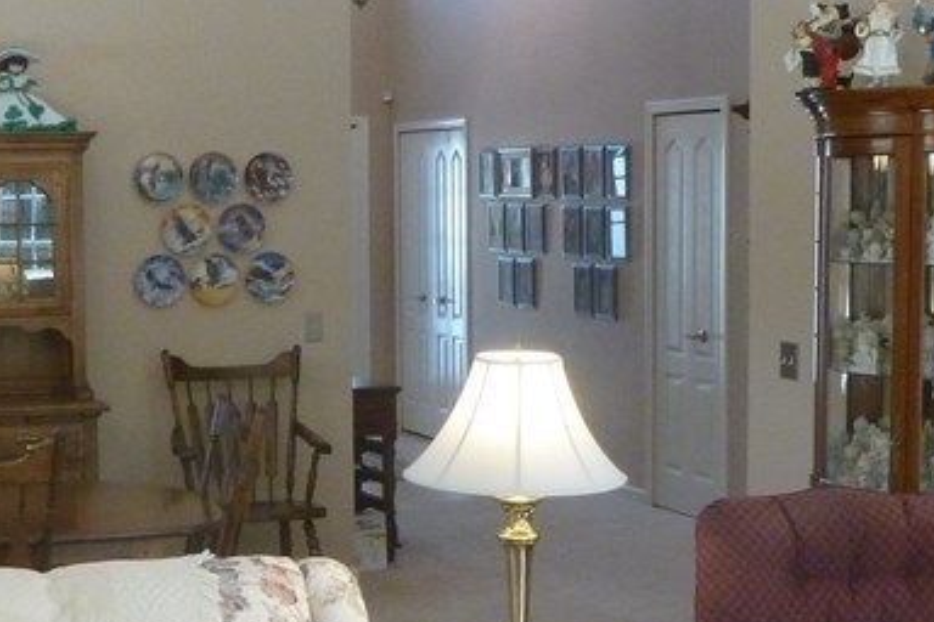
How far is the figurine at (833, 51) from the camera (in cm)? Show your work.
Endpoints: (829, 2), (829, 89)
True size ≈ 24.1 cm
Size in pixels = 89 - 2 = 87 px
Focal length ≈ 2010 px
Depth = focal length × true size / size in pixels = 2010 × 24.1 / 87 = 556.8 cm
